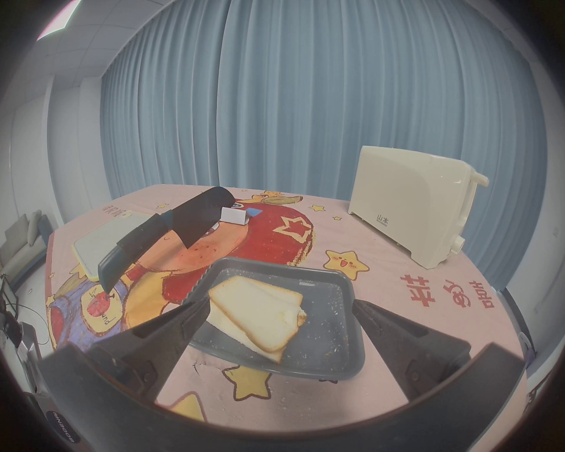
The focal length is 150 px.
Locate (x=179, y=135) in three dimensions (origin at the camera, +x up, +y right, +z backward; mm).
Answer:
(765, -867, -1018)

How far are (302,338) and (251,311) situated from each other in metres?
0.048

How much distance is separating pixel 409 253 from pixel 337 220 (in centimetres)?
15.1

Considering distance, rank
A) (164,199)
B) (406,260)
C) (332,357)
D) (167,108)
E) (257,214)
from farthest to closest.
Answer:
1. (167,108)
2. (164,199)
3. (257,214)
4. (406,260)
5. (332,357)

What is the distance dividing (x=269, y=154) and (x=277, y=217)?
28.75 inches

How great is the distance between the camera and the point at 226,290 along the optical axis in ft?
0.391

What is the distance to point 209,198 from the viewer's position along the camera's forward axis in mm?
249

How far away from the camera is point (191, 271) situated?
16.8cm

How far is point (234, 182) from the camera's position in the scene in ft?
3.475

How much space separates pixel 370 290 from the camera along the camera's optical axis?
15.0 centimetres

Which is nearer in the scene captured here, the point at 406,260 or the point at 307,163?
the point at 406,260

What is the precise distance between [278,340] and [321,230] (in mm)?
211

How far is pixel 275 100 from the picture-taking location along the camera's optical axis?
0.726 m

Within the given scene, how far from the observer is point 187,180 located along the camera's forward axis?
1.188 meters

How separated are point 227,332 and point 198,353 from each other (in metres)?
0.031

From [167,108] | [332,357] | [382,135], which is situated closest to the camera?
[332,357]

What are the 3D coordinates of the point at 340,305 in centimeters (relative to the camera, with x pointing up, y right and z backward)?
(-7.7, 5.6, -13.3)

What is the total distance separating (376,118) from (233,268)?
37.12 inches

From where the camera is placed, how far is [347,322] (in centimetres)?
11.5

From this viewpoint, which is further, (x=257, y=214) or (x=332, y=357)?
(x=257, y=214)

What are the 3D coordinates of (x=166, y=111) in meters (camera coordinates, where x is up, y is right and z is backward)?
(1.014, -1.030, -0.943)

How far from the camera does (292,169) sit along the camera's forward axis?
89.6 centimetres

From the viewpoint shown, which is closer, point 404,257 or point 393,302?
point 393,302
